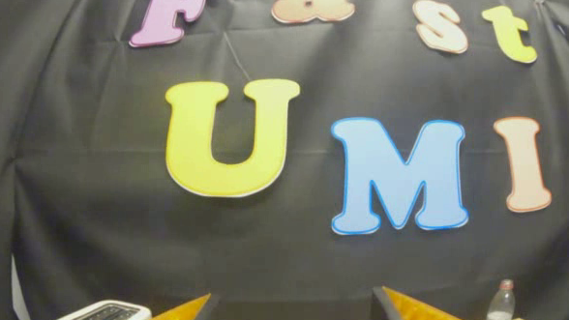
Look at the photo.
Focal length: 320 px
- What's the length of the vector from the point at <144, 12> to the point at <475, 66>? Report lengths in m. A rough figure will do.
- 1.15 m.
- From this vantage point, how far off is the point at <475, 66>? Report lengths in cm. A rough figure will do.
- 85 cm.
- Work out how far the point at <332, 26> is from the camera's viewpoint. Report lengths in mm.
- 859 mm.
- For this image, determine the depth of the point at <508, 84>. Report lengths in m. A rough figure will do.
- 0.85 m.
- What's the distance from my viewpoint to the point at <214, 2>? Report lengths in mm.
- 896 mm.
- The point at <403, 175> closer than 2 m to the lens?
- Yep.
